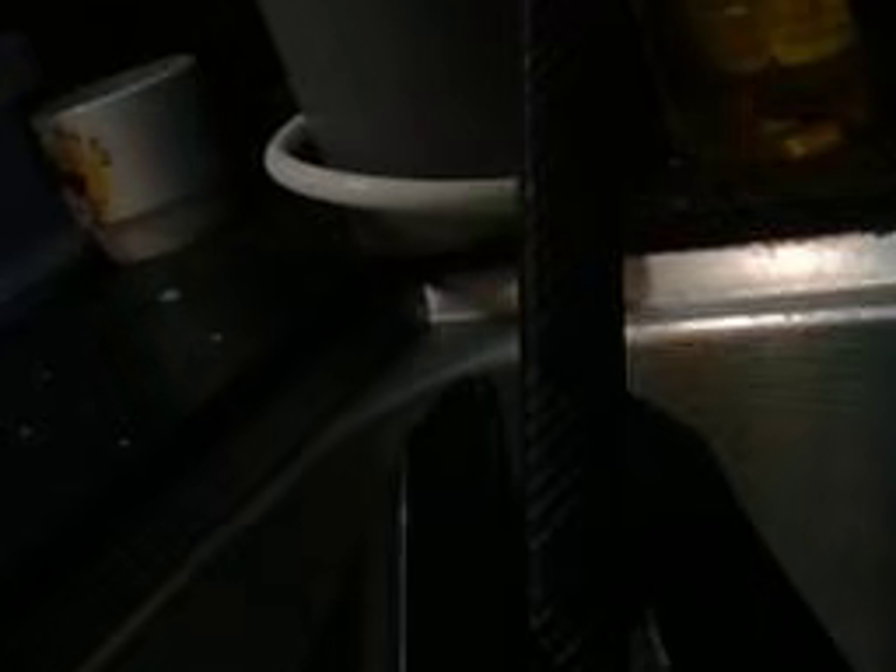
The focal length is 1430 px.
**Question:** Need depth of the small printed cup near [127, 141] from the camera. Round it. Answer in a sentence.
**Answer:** The distance between the lens and the small printed cup near [127, 141] is 66 cm.

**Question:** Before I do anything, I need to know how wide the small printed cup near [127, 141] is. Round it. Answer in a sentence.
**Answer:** The width of the small printed cup near [127, 141] is 7 cm.

